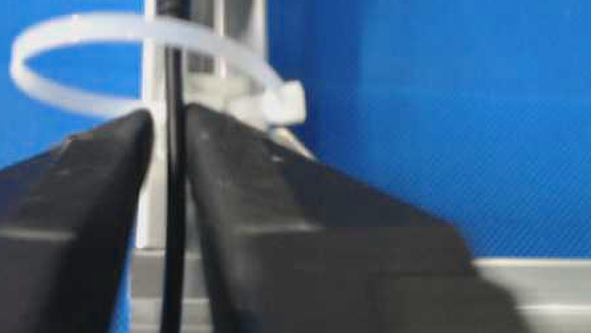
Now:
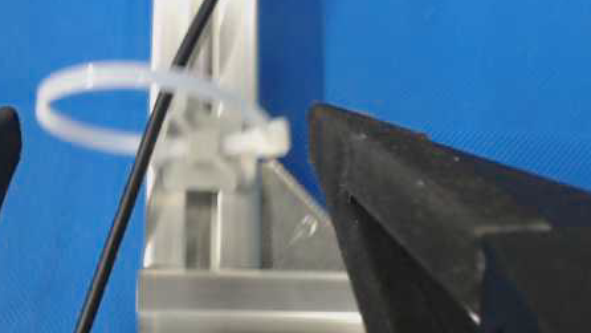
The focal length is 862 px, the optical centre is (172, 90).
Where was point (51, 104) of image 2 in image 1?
[27, 62]
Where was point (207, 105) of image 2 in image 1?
[209, 63]
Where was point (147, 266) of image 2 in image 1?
[141, 246]
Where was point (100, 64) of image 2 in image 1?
[86, 16]
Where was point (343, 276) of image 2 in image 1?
hidden
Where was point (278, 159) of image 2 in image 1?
[289, 127]
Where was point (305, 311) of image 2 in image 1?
hidden
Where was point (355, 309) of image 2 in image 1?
hidden
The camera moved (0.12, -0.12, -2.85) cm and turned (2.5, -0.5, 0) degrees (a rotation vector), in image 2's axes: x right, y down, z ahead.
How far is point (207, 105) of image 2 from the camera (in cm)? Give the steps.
Match in image 1: (209, 63)
Lens distortion: small
Without the rotation = (209, 63) rotated by (-2.5, 0.5, 0) degrees = (217, 101)
Parallax in x = 217 − 207 = 10 px
Pixels from centre = 217 − 172 = 45 px
Depth = (focal length × move right − pixels from centre × move ahead) / parallax = (862 × 0.12 − 45 × (-2.85)) / 10 = (103.44 − (-128.25)) / 10 = 231.69 / 10 = 23.2 cm
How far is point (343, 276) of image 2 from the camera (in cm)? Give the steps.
Match in image 1: hidden, so can't triangulate
Depth by eye ≈ 21.2 cm
